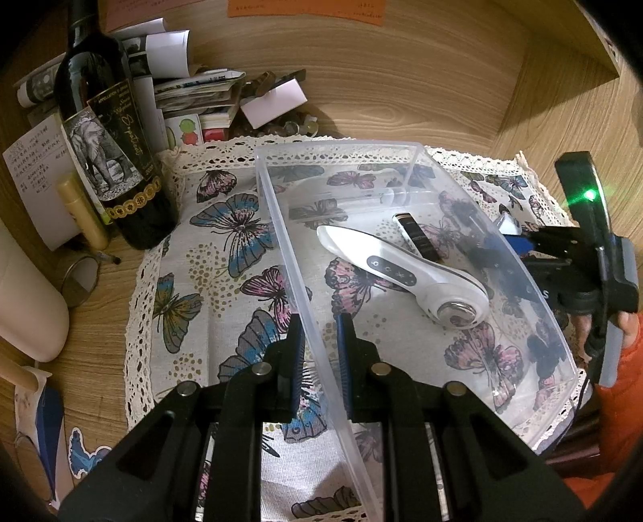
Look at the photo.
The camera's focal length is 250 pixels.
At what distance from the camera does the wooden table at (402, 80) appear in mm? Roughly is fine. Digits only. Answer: 294
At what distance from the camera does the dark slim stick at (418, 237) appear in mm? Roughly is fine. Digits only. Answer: 221
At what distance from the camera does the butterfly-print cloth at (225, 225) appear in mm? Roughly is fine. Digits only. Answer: 219
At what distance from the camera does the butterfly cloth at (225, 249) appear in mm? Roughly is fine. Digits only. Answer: 203
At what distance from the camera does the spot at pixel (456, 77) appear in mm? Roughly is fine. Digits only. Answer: 285
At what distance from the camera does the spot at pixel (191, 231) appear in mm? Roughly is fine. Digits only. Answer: 211
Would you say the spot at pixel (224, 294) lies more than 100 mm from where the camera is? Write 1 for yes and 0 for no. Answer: 1
